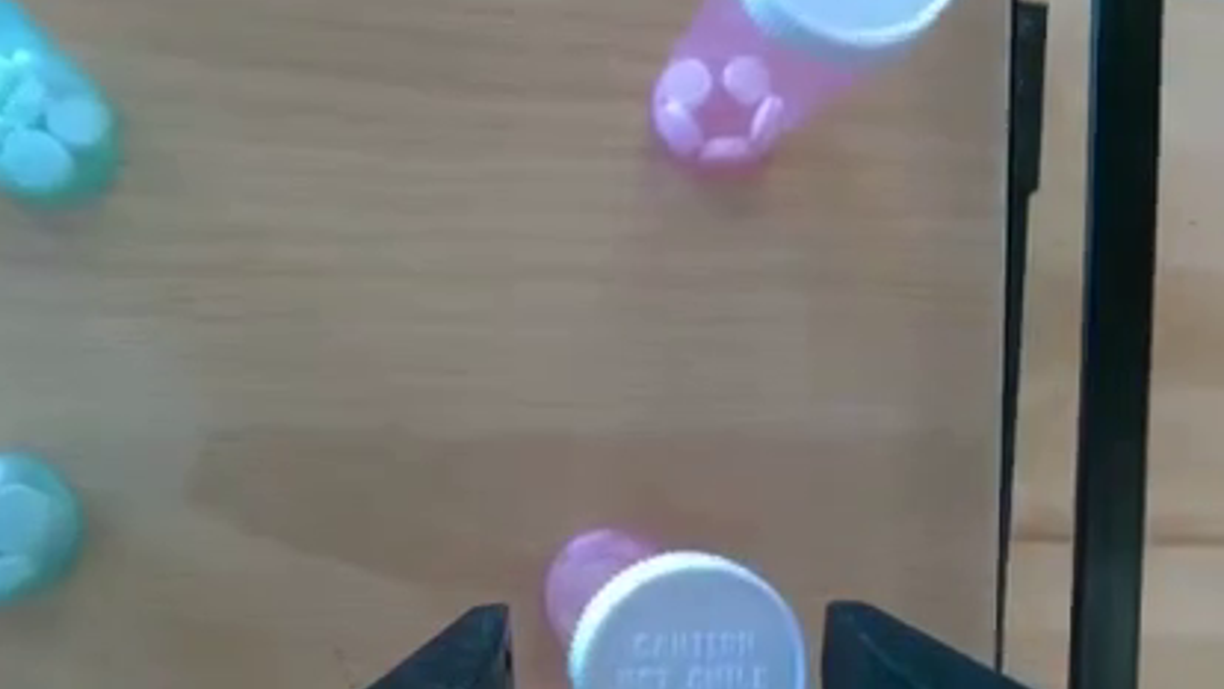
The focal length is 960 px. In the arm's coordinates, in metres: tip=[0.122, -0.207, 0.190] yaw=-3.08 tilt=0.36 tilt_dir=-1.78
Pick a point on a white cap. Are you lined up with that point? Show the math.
White cap: at (687, 669)
Spot straight below the gripper: (685, 640)
Offset right in the image ≈ 0.000 m
Offset up in the image ≈ -0.002 m
Image right, in the arm's axes = (cos(yaw), sin(yaw)) = (cos(-3.08), sin(-3.08)) = (-0.998, -0.062)
Image up, in the arm's axes = (-sin(yaw), cos(yaw)) = (0.062, -0.998)
Move = offset right × image right + offset up × image up = 0.000 × (-0.998, -0.062) + (-0.002) × (0.062, -0.998) = (0.000, 0.002) m
New position = tip + move = (0.122, -0.207) + (0.000, 0.002) = (0.122, -0.205) m
Length of the move = √(0.000² + 0.002²) = 0.002 m
Lined up (within 0.02 m)? 0.002 < 0.02, so yes
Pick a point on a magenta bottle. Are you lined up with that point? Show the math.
Magenta bottle: at (814, 13)
Spot straight below the gripper: (685, 640)
Offset right in the image ≈ 0.013 m
Offset up in the image ≈ 0.069 m
Image right, in the arm's axes = (cos(yaw), sin(yaw)) = (cos(-3.08), sin(-3.08)) = (-0.998, -0.062)
Image up, in the arm's axes = (-sin(yaw), cos(yaw)) = (0.062, -0.998)
Move = offset right × image right + offset up × image up = 0.013 × (-0.998, -0.062) + 0.069 × (0.062, -0.998) = (-0.009, -0.070) m
New position = tip + move = (0.122, -0.207) + (-0.009, -0.070) = (0.113, -0.277) m
Length of the move = √((-0.009)² + (-0.070)²) = 0.071 m
Lined up (within 0.02 m)? 0.071 ≥ 0.02, so no
